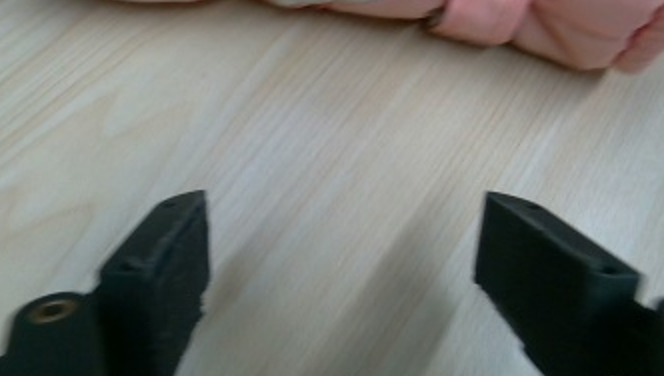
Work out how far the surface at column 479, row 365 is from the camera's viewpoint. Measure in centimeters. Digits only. 11.1
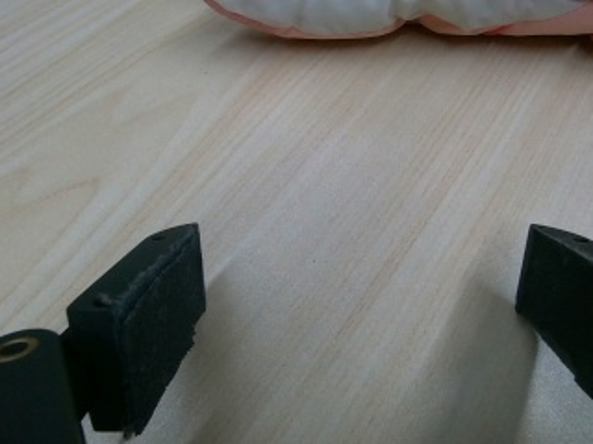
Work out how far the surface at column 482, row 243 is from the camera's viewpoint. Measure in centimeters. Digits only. 10.8
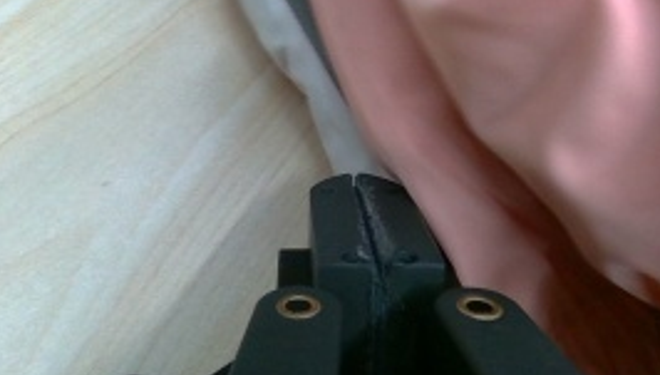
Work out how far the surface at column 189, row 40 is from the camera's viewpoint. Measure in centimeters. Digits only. 14.2
